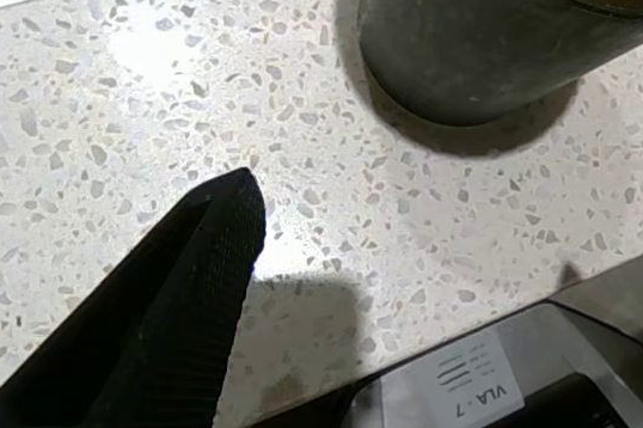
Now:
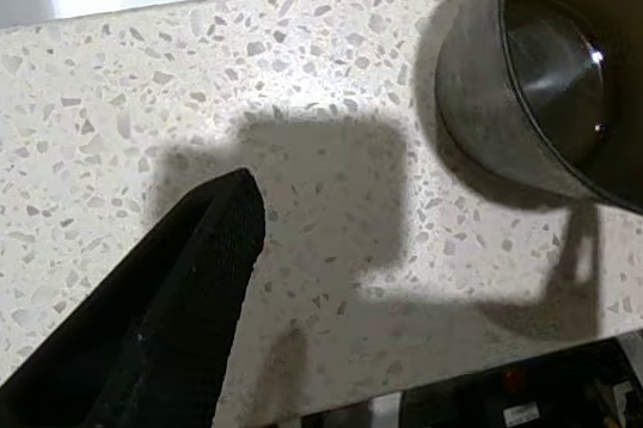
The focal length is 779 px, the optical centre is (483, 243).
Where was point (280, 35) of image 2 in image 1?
[188, 9]
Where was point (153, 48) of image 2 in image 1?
[51, 37]
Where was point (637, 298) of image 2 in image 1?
[609, 233]
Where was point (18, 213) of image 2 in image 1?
out of view
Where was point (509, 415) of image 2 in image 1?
out of view
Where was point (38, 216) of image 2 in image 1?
out of view
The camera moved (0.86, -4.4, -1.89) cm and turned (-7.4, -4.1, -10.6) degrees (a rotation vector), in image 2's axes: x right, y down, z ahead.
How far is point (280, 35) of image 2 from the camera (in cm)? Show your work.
In image 1: (188, 9)
Lens distortion: small
Without the rotation = (188, 9) rotated by (7.4, 4.1, 10.6) degrees = (295, -146)
Parallax in y = -146 - 35 = -181 px
Pixels from centre = -146 - 243 = -389 px
Depth = (focal length * move down - pixels from centre * move ahead) / parallax = (779 * (-4.4) - (-389) * (-1.89)) / (-181) = (-3427.6 - 735.21) / (-181) = -4162.81 / (-181) = 23.0 cm
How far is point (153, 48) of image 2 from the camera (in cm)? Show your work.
In image 1: (51, 37)
Lens distortion: small
Without the rotation = (51, 37) rotated by (7.4, 4.1, 10.6) degrees = (156, -139)
Parallax in y = -139 - 48 = -187 px
Pixels from centre = -139 - 243 = -382 px
Depth = (focal length * move down - pixels from centre * move ahead) / parallax = (779 * (-4.4) - (-382) * (-1.89)) / (-187) = (-3427.6 - 721.98) / (-187) = -4149.58 / (-187) = 22.2 cm
